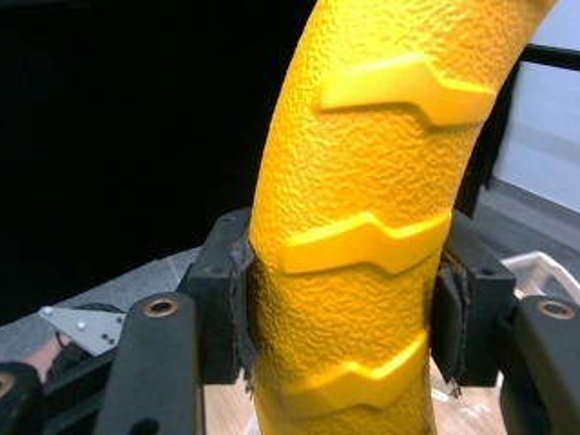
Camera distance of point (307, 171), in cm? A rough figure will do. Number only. 7
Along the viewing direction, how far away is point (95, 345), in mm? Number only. 333
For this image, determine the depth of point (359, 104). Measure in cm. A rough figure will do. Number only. 6
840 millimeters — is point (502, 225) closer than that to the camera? no
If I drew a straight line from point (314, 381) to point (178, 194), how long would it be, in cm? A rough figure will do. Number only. 128
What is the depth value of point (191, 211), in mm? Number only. 1357
